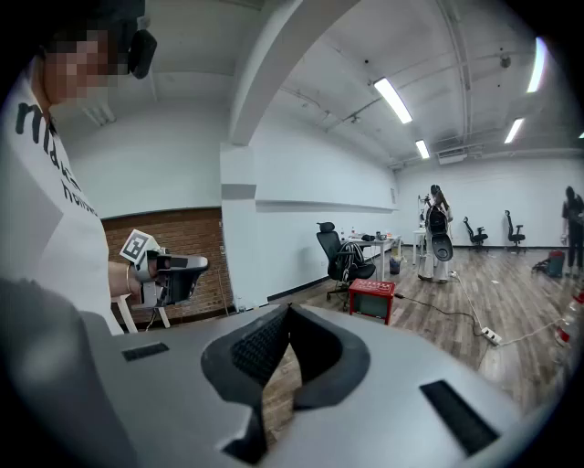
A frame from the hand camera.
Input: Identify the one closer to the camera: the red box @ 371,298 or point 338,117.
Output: the red box @ 371,298
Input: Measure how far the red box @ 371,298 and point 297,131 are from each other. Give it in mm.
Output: 2712 millimeters
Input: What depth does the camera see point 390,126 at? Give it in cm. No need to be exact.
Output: 238 centimeters
